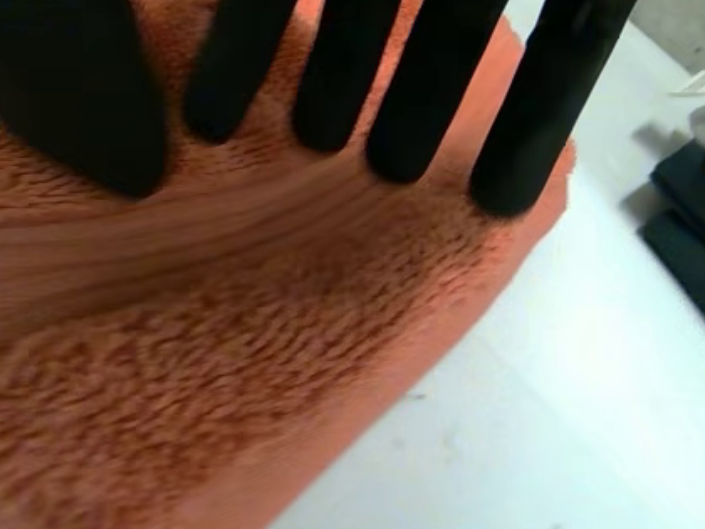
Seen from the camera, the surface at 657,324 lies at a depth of 23.8 centimetres.
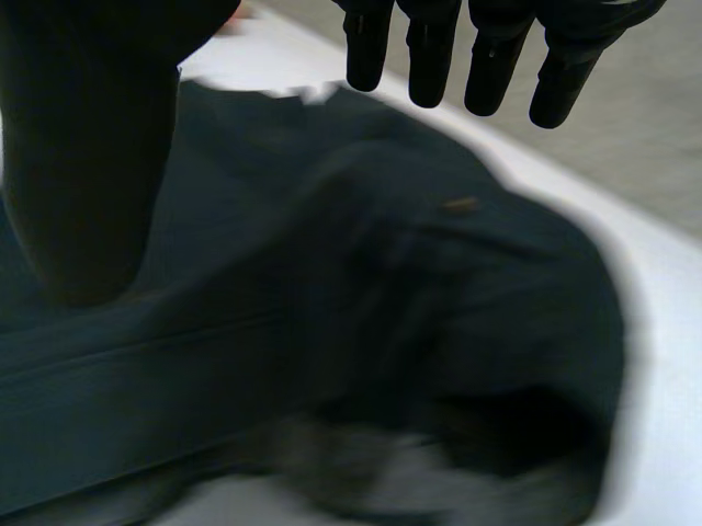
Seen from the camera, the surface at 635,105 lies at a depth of 61.1 centimetres.
